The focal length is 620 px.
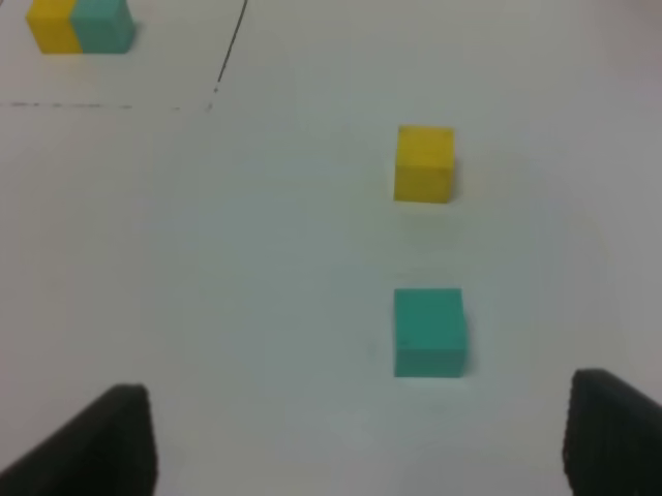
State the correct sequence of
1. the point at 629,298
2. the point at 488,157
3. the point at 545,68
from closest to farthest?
the point at 629,298 < the point at 488,157 < the point at 545,68

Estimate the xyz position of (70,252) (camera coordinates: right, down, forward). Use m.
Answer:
(-0.185, 0.000, 0.452)

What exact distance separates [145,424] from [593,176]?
0.437 m

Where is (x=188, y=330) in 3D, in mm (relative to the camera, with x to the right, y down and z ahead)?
(-91, 51, 407)

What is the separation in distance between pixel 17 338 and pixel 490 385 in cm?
30.2

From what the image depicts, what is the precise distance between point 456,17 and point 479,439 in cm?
42.6

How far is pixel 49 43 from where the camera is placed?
59.4 centimetres

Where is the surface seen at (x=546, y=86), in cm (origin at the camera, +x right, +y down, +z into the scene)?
(18.8, -14.3, 54.1)

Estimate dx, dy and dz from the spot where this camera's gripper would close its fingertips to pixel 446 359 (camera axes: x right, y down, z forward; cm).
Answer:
(6.3, 3.1, 24.1)

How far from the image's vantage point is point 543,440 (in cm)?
35.1

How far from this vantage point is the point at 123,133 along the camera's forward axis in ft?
1.737

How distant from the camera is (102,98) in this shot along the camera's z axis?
0.561 m

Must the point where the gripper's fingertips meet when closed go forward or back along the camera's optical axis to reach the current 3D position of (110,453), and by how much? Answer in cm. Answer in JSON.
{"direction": "back", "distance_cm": 2.1}

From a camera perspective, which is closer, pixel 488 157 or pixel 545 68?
pixel 488 157

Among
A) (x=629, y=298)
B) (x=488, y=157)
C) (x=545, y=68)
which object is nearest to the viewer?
(x=629, y=298)

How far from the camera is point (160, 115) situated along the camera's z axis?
54.2 centimetres

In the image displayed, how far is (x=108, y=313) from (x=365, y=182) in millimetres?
210

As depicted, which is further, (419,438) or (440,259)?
(440,259)

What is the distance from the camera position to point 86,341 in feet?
1.329

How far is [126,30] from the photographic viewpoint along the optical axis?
0.600m

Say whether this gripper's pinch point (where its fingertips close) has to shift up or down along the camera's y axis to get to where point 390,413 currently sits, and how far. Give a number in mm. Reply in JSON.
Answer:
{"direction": "down", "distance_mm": 64}

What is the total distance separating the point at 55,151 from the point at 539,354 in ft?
1.335

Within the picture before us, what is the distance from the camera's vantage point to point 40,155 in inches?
20.38

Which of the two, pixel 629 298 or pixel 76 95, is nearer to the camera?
pixel 629 298

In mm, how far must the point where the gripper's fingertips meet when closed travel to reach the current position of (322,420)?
254

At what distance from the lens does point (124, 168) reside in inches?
19.82

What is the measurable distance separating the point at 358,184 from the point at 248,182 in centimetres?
8.6
